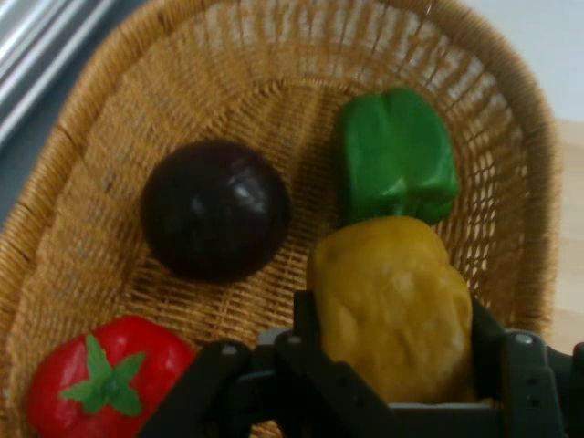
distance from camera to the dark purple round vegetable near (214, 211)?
The depth is 26.9 cm.

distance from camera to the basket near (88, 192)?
The depth is 31.3 cm.

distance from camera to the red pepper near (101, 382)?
The depth is 24.2 cm.

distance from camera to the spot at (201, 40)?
The depth is 35.4 cm.

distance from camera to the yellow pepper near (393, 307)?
The depth is 15.6 cm.

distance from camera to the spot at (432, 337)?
The depth is 15.1 cm.

